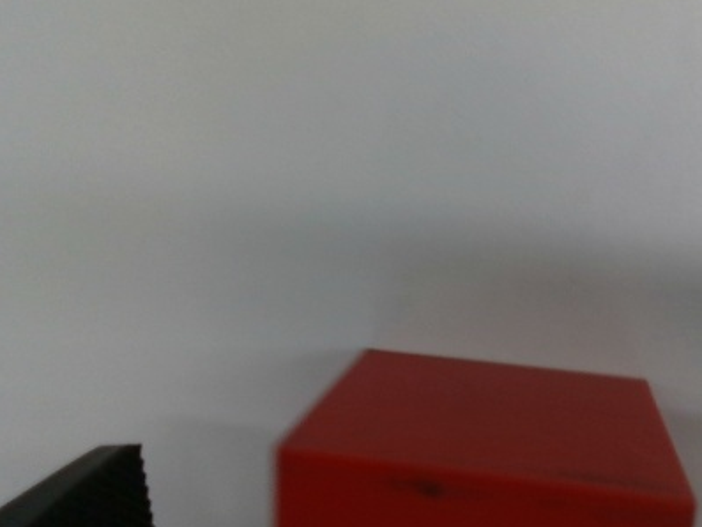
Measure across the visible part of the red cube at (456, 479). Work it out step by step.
Real span: about 6.0 cm
Edge pixels: (276, 479), (686, 479)
Span in the image = 686 - 276 = 410 px
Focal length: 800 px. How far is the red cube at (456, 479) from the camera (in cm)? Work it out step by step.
Depth = focal length * real span / span in the image = 800 * 6.0 / 410 = 11.7 cm
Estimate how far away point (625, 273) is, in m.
0.14
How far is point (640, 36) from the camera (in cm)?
13.4
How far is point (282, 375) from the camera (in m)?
0.15
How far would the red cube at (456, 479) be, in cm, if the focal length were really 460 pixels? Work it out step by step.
Depth = focal length * real span / span in the image = 460 * 6.0 / 410 = 6.7 cm
